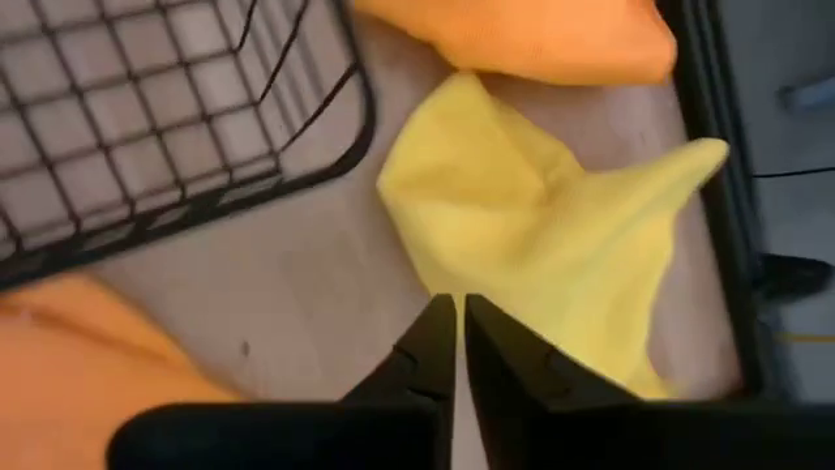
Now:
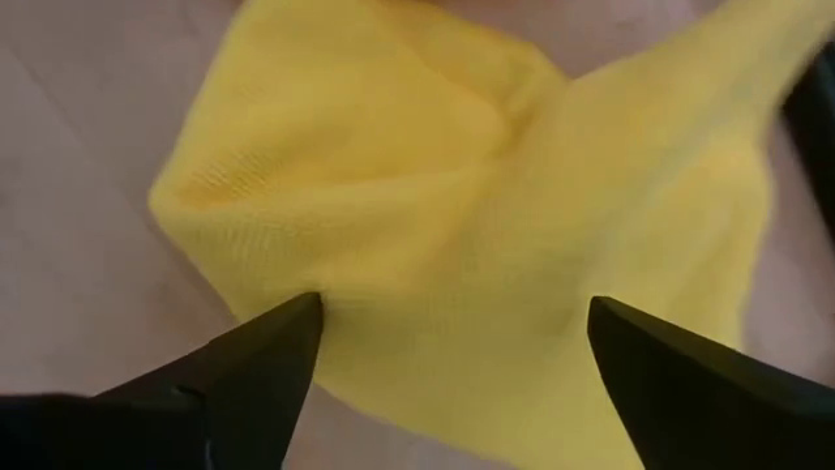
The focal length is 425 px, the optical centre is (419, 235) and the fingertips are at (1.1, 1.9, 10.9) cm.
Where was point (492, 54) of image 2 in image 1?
[544, 147]
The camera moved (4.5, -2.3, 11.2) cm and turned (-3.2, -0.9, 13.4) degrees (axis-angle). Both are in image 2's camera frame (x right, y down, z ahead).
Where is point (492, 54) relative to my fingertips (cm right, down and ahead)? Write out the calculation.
Same point in image 1: (544, 147)
Lens distortion: small
Corrected for the turn = (544, 147) rotated by (3.2, 0.9, -13.4) degrees = (526, 94)
Disparity in y = 94 - 54 = 40 px
Pixels from centre = 94 - 235 = -141 px
Depth = (focal length * move down - pixels from centre * move ahead) / disparity = (425 * (-2.3) - (-141) * 11.2) / 40 = (-977.5 - (-1579.2)) / 40 = 601.7 / 40 = 15.0 cm
Right of the camera = (x - centre x) * depth / focal length = (492 - 419) * 15.0 / 425 = 2.6 cm
Down from the camera = (y - centre y) * depth / focal length = (54 - 235) * 15.0 / 425 = -6.4 cm
From the fingertips = (right, down, depth) - fingertips = (2.6, -6.4, 15.0) - (1.1, 1.9, 10.9) = (1.5, -8.3, 4.1) cm
If I closed now, would that point be between the fingertips? no
